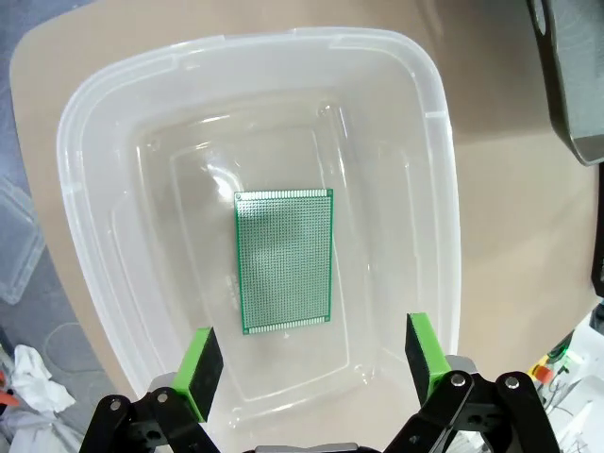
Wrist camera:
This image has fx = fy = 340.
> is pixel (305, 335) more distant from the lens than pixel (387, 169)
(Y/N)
Y
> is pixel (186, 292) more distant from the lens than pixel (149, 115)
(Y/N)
Y
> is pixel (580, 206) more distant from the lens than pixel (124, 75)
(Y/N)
Y
